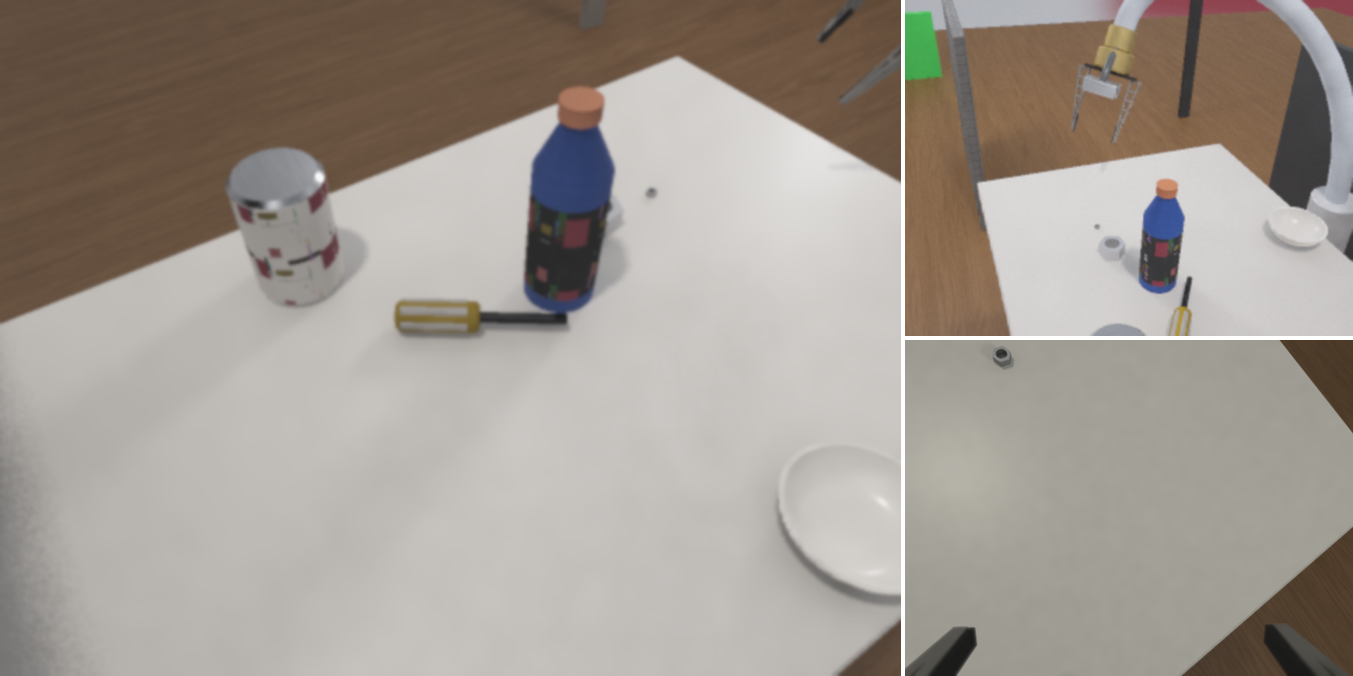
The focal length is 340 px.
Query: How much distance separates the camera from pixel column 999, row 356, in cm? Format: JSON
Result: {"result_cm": 20.7}
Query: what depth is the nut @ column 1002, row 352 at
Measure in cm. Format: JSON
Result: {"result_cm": 20.5}
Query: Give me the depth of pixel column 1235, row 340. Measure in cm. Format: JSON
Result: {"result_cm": 24.5}
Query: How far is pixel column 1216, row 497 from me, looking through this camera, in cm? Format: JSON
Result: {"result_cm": 21.4}
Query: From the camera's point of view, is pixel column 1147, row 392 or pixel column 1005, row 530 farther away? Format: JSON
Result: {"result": "pixel column 1147, row 392"}
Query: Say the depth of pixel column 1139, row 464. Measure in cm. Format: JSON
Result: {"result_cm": 20.9}
